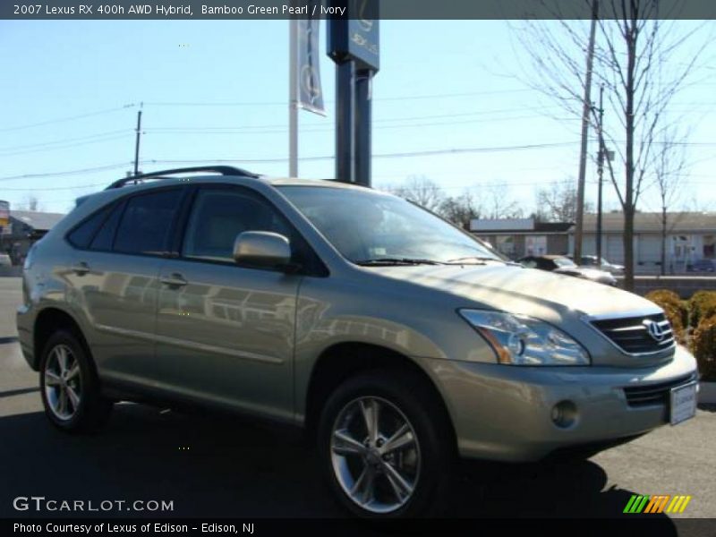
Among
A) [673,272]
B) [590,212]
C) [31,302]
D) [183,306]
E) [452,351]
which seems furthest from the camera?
[590,212]

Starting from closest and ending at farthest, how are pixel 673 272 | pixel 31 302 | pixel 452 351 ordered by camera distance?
pixel 452 351 → pixel 31 302 → pixel 673 272

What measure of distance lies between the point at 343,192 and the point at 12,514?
272 centimetres

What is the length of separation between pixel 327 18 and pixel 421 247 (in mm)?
5266

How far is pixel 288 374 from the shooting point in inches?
156

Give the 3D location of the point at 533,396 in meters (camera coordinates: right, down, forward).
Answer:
(0.78, 0.57, 3.21)

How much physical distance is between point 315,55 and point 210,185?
626 cm

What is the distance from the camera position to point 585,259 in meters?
43.0

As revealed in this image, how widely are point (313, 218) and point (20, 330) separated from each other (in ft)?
10.3

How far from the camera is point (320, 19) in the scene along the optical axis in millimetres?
10383

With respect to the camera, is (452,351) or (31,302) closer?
(452,351)

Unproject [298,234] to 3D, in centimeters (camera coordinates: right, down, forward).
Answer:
(-34, -19, 415)

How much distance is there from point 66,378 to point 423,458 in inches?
128

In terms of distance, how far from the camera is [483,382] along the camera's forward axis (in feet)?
10.8

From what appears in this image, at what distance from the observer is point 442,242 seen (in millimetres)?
4703

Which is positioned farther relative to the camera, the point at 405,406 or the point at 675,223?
the point at 675,223

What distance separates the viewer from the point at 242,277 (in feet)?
13.9

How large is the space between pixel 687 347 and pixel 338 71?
5.20 m

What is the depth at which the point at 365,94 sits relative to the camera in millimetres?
9648

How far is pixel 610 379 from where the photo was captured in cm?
337

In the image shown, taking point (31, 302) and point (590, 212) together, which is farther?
point (590, 212)

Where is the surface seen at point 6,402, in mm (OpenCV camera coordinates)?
(-3198, 1218, 6574)

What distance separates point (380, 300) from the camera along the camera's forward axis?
3.63m
